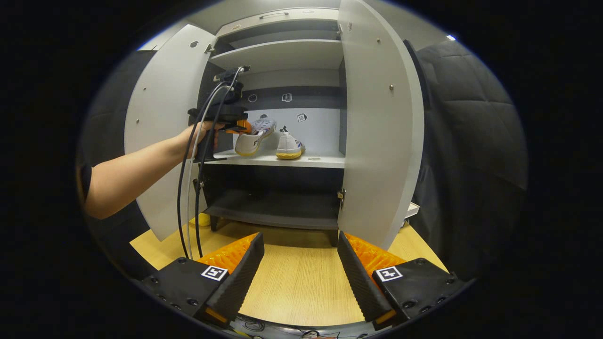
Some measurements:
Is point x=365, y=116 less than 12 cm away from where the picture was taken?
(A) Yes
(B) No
B

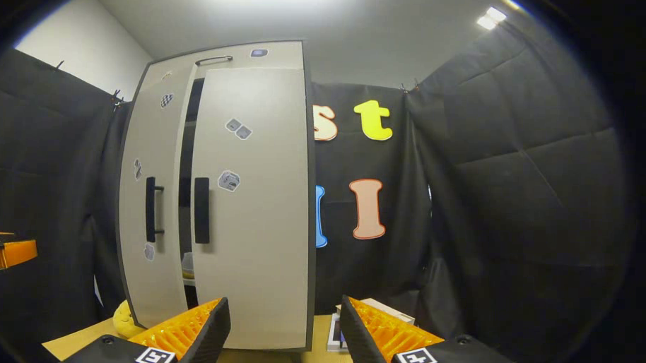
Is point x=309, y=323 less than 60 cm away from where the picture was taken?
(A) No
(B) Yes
B

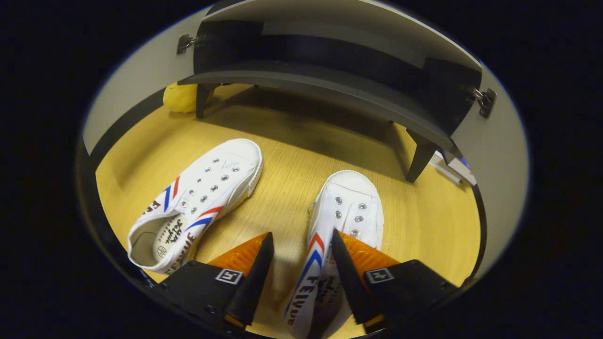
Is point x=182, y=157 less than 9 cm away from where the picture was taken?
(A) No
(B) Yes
A

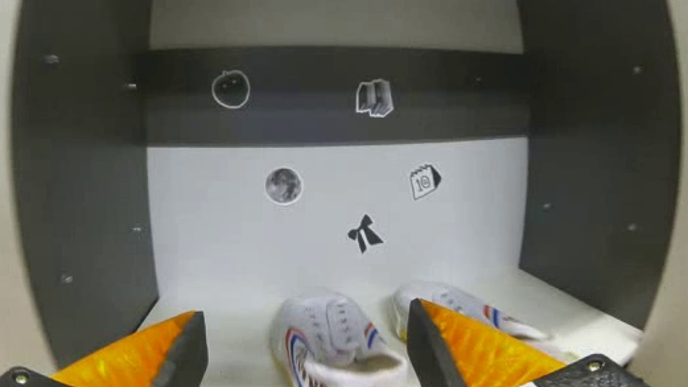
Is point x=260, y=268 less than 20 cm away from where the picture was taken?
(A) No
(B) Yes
A

